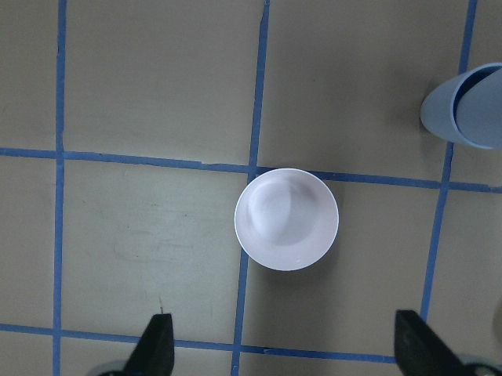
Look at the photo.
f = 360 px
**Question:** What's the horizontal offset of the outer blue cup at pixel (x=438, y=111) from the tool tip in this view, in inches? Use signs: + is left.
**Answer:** -7.1

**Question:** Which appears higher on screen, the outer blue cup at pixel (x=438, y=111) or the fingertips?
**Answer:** the outer blue cup at pixel (x=438, y=111)

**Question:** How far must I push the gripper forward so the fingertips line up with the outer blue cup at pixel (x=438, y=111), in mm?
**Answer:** 229

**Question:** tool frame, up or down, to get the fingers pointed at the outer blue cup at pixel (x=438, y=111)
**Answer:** up

